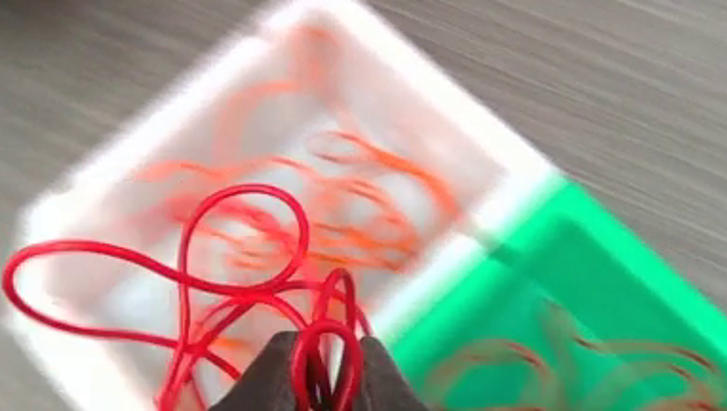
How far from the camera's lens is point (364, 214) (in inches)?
14.02

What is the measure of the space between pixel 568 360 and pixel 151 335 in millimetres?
172

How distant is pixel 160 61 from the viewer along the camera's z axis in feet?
1.308

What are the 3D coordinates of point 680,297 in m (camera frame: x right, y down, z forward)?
(0.099, 0.029, 0.259)

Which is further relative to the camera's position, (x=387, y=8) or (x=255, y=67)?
(x=387, y=8)

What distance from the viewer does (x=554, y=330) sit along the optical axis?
0.333 m

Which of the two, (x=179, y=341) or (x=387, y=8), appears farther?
(x=387, y=8)

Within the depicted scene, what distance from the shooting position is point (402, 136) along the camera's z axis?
1.124 ft

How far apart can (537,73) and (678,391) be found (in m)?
0.156

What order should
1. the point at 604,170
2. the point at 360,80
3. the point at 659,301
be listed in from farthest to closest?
the point at 604,170 → the point at 360,80 → the point at 659,301

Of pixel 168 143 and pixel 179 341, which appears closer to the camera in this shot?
pixel 168 143

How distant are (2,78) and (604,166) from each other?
0.288 meters

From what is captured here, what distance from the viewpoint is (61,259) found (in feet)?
0.997

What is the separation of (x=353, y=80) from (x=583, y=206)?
112mm

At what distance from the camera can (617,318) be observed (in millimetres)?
299

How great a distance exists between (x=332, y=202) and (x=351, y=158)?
22mm

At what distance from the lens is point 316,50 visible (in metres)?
0.328

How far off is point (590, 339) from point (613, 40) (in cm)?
14.1

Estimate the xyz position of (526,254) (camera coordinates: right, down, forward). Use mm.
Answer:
(54, 16, 273)

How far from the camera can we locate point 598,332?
32.5 cm

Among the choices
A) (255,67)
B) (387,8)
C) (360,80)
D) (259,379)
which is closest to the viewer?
(259,379)

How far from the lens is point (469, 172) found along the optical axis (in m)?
0.311

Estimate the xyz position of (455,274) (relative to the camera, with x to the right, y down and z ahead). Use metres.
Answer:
(0.030, 0.023, 0.267)
